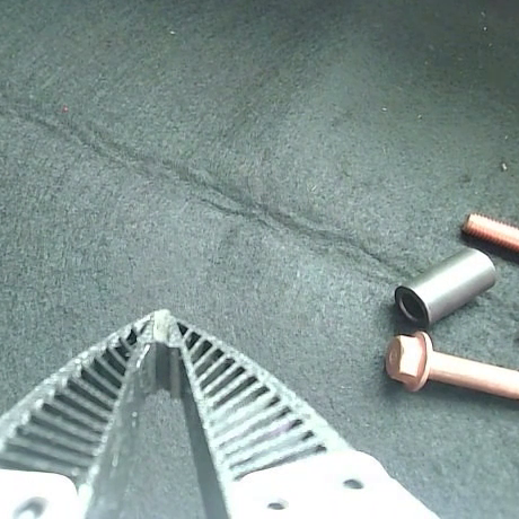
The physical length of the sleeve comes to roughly 37 millimetres.
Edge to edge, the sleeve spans 16 millimetres.
